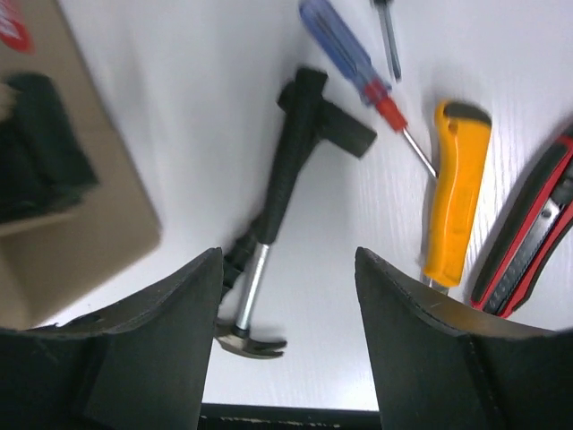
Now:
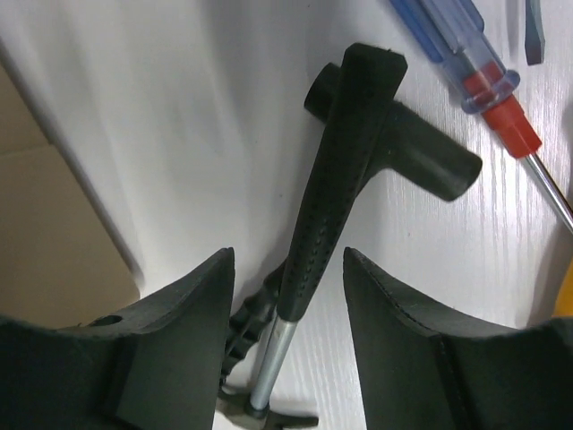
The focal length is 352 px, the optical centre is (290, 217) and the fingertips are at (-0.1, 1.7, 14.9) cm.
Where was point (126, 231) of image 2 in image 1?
[157, 198]
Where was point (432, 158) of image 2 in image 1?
[349, 132]
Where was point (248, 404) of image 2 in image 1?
[234, 326]
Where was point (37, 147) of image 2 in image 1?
[106, 132]
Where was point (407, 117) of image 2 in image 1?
[334, 109]
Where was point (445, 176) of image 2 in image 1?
[356, 143]
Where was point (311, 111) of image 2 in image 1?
[280, 107]
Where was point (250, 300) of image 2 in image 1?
[240, 239]
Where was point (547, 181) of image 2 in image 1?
[414, 143]
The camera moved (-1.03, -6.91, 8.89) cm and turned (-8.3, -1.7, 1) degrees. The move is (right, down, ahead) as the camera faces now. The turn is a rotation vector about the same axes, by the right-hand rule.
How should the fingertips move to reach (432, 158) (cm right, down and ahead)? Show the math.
In image 1: (349, 132)
Lens distortion: small
Without the rotation = (349, 132) rotated by (8.3, 1.7, -1) degrees = (361, 74)
Disparity in y = 74 − 158 = -84 px
Pixels from centre = 74 − 217 = -143 px
Depth = (focal length × move down − pixels from centre × move ahead) ÷ disparity = (352 × (-6.91) − (-143) × 8.89) ÷ (-84) = (-2432.32 − (-1271.27)) ÷ (-84) = -1161.05 ÷ (-84) = 13.8 cm
Right of the camera = (x − centre x) × depth ÷ focal length = (432 − 290) × 13.8 ÷ 352 = 5.6 cm
Down from the camera = (y − centre y) × depth ÷ focal length = (158 − 217) × 13.8 ÷ 352 = -2.3 cm
From the fingertips = (right, down, depth) − fingertips = (5.6, -2.3, 13.8) − (-0.1, 1.7, 14.9) = (5.7, -4.0, -1.1) cm
Between the fingers? no
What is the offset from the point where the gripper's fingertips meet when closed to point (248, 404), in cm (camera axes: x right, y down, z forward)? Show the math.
In image 1: (234, 326)
Lens distortion: small
Without the rotation = (234, 326) rotated by (8.3, 1.7, -1) degrees = (248, 273)
Disparity in y = 273 − 404 = -131 px
Pixels from centre = 273 − 217 = 56 px
Depth = (focal length × move down − pixels from centre × move ahead) ÷ disparity = (352 × (-6.91) − 56 × 8.89) ÷ (-131) = (-2432.32 − 497.84) ÷ (-131) = -2930.16 ÷ (-131) = 22.4 cm
Right of the camera ≈ -2.7 cm
Down from the camera ≈ 12.1 cm
From the fingertips = (right, down, depth) − fingertips = (-2.7, 12.1, 22.4) − (-0.1, 1.7, 14.9) = (-2.6, 10.4, 7.5) cm
Between the fingers? no
